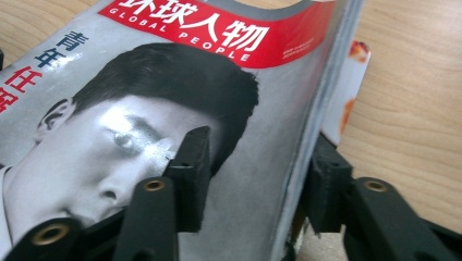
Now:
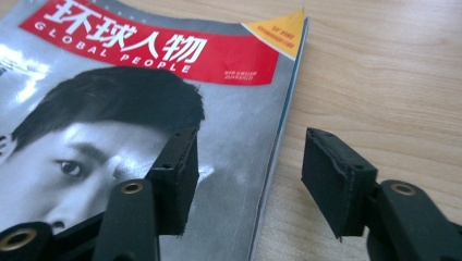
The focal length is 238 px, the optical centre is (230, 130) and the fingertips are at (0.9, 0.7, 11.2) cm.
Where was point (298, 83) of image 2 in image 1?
[365, 76]
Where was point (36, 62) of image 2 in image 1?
[104, 37]
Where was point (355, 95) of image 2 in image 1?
[427, 94]
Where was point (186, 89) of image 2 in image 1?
[244, 78]
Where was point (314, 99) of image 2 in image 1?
[383, 94]
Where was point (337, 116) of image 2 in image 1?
[408, 114]
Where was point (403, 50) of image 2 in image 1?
out of view
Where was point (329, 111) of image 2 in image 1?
[399, 108]
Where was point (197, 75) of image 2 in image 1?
[256, 63]
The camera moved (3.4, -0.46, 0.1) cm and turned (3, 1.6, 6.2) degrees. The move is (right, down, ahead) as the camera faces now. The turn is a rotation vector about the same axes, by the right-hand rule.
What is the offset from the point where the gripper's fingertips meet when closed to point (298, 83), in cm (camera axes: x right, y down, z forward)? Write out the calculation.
Match in image 1: (365, 76)
Lens distortion: small
With the camera's turn undone = (365, 76) rotated by (-3, -1.6, -6.2) degrees = (349, 76)
Shift in x = 349 - 298 = 51 px
Pixels from centre = 349 - 230 = 119 px
Depth = (focal length * move right - pixels from centre * move ahead) / shift = (238 * 3.4 - 119 * 0.1) / 51 = (809.2 - 11.9) / 51 = 797.3 / 51 = 15.6 cm
Right of the camera = (x - centre x) * depth / focal length = (298 - 230) * 15.6 / 238 = 4.5 cm
Down from the camera = (y - centre y) * depth / focal length = (83 - 130) * 15.6 / 238 = -3.1 cm
Offset = (right, down, depth) - fingertips = (4.5, -3.1, 15.6) - (0.9, 0.7, 11.2) = (3.6, -3.8, 4.4) cm
Would the fingertips close on that exact spot? no
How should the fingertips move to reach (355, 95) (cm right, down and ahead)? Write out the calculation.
Match in image 1: (427, 94)
Lens distortion: small
With the camera's turn undone = (427, 94) rotated by (-3, -1.6, -6.2) degrees = (410, 87)
Shift in x = 410 - 355 = 55 px
Pixels from centre = 410 - 230 = 180 px
Depth = (focal length * move right - pixels from centre * move ahead) / shift = (238 * 3.4 - 180 * 0.1) / 55 = (809.2 - 18) / 55 = 791.2 / 55 = 14.4 cm
Right of the camera = (x - centre x) * depth / focal length = (355 - 230) * 14.4 / 238 = 7.6 cm
Down from the camera = (y - centre y) * depth / focal length = (95 - 130) * 14.4 / 238 = -2.1 cm
Offset = (right, down, depth) - fingertips = (7.6, -2.1, 14.4) - (0.9, 0.7, 11.2) = (6.7, -2.8, 3.2) cm
Would the fingertips close on that exact spot? no
